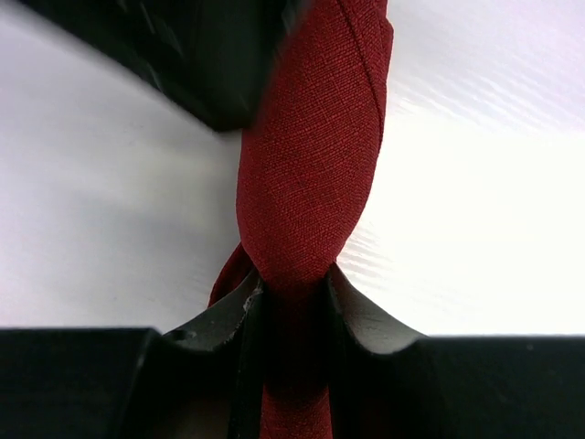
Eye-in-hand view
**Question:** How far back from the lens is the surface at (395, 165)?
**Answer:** 15.9 cm

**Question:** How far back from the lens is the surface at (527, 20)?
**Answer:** 15.9 cm

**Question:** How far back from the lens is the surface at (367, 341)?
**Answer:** 7.0 cm

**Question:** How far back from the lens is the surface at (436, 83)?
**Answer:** 15.8 cm

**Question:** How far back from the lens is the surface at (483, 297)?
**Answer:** 16.8 cm

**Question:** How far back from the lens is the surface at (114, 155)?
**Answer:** 14.9 cm

